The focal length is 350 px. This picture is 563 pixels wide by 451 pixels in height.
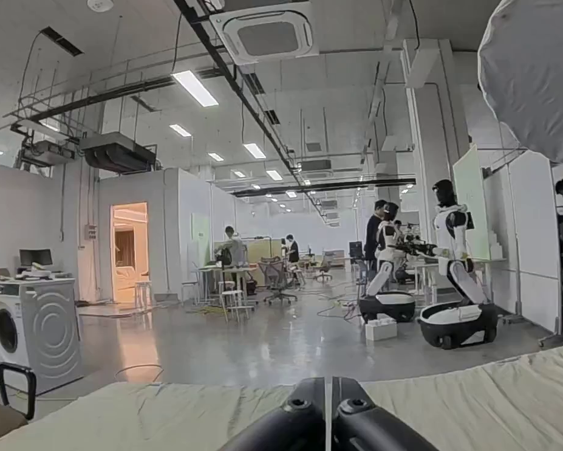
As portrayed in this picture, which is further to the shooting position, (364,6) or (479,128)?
(479,128)

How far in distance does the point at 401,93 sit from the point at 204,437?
7799mm

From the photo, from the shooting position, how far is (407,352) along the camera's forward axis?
9.461 ft

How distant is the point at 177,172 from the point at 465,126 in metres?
6.09

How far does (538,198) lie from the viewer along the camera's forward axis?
2563mm

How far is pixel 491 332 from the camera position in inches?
103.21

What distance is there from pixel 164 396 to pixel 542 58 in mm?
1903

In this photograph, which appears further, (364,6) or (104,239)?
(104,239)

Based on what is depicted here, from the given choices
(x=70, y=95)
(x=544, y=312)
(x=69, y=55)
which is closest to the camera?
(x=544, y=312)

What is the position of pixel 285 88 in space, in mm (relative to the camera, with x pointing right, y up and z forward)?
(45, 3286, 7908)

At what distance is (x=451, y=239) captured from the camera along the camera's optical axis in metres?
2.83

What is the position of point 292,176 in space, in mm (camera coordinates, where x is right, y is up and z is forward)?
(245, 1145, 8043)

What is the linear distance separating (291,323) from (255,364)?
71.99 inches

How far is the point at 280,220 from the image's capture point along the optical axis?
7.76 metres

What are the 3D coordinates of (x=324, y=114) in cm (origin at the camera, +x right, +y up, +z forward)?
(103.9, 283.0, 847.0)

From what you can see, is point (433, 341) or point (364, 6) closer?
point (433, 341)

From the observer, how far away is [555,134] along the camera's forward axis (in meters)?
1.11

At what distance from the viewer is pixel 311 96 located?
8.19m

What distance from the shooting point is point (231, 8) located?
3012mm

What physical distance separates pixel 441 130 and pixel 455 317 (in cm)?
442.3

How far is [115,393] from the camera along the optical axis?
114.5cm

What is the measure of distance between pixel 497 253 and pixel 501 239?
25.8 centimetres

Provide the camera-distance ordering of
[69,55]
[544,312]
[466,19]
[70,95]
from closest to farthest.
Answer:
[544,312]
[466,19]
[69,55]
[70,95]
